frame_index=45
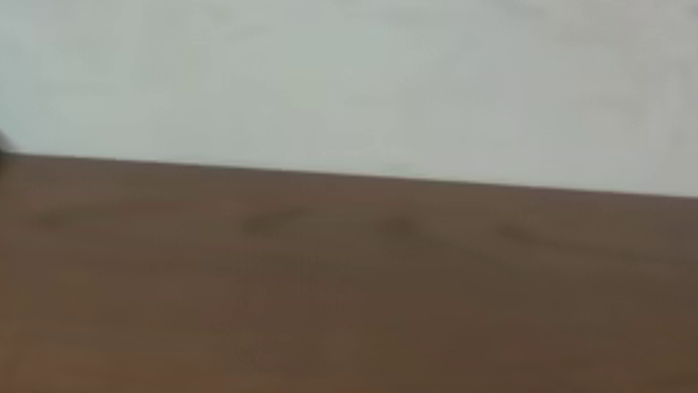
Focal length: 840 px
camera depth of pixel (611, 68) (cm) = 59.3
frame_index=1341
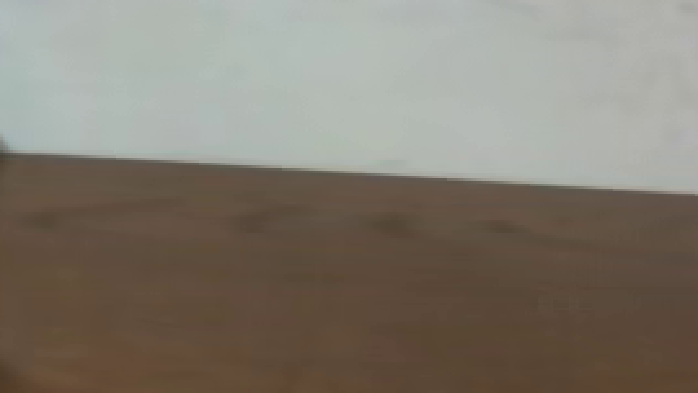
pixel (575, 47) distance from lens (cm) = 60.2
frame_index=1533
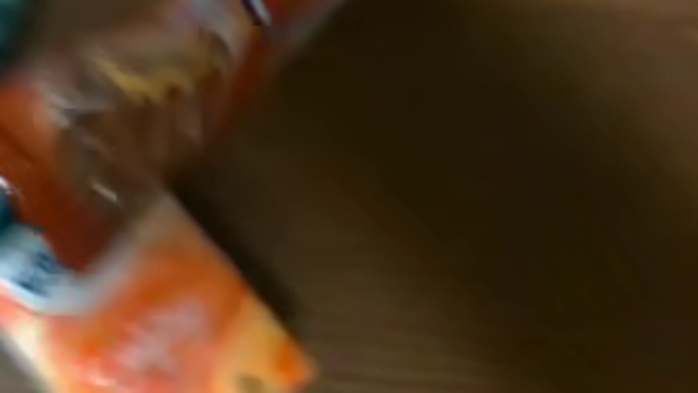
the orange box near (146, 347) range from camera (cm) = 19.5
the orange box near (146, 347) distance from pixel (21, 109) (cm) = 6.3
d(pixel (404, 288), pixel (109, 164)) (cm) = 10.0
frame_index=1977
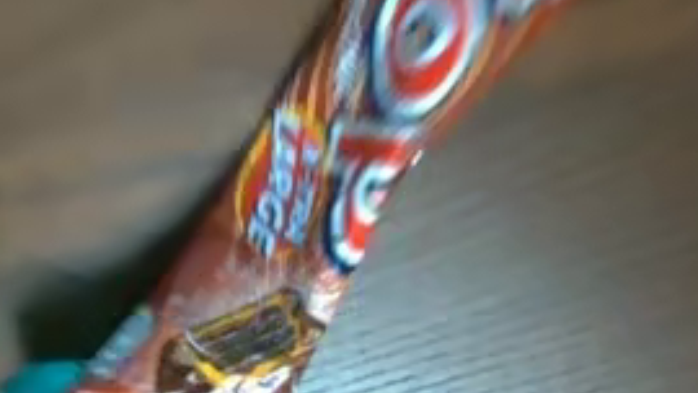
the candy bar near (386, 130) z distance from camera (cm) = 18.3
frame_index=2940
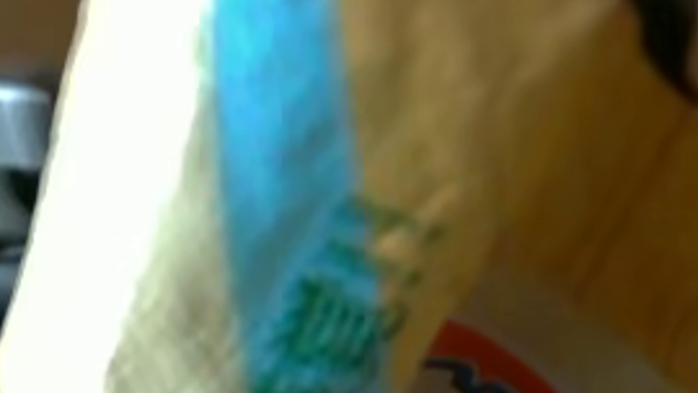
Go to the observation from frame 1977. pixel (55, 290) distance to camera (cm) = 20.8
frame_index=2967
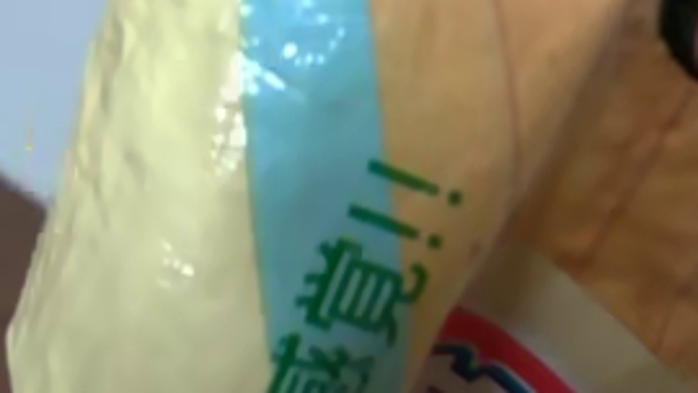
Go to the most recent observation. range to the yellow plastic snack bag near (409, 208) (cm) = 6.2
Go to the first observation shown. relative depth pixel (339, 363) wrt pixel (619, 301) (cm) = -9.1
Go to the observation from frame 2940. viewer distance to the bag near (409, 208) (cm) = 6.9
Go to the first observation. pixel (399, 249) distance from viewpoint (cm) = 51.7
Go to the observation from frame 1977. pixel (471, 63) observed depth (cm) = 17.9
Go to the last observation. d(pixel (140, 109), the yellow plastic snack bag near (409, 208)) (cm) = 2.2
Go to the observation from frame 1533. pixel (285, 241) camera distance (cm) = 24.2
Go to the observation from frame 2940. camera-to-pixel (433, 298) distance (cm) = 7.2
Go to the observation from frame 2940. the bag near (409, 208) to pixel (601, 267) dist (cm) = 2.8
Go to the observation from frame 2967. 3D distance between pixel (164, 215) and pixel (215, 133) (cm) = 0.8
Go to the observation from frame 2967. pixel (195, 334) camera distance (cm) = 6.4
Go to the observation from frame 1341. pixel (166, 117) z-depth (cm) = 59.4
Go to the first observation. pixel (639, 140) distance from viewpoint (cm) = 61.6
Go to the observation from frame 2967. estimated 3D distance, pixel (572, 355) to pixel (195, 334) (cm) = 3.6
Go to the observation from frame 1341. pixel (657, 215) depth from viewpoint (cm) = 61.6
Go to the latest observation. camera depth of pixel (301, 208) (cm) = 6.1
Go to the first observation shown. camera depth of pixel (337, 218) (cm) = 54.4
